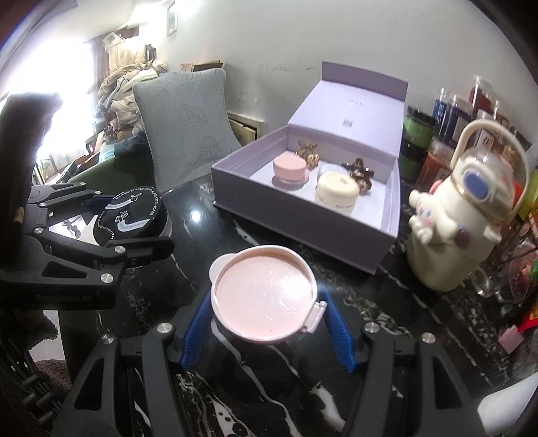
**Question:** Does the round pink compact seen at (x=264, y=288) have a width larger than 9 centimetres? Yes or no?
**Answer:** no

**Question:** distance from camera to the round pink compact seen at (x=264, y=288)? [cm] Roughly is fine. Say it as you would aloud.
**Answer:** eleven centimetres

